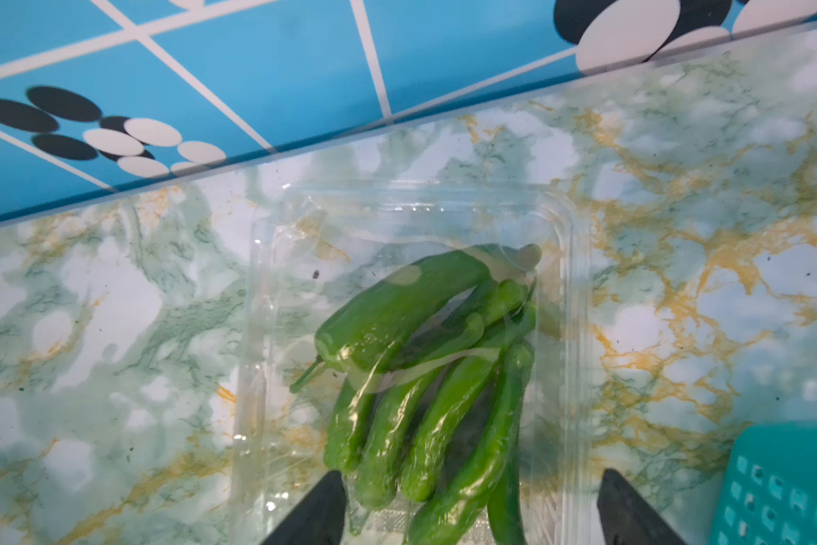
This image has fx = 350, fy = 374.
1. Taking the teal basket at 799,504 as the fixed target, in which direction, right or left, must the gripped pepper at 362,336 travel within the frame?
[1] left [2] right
2
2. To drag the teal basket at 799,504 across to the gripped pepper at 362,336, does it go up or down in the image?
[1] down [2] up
2
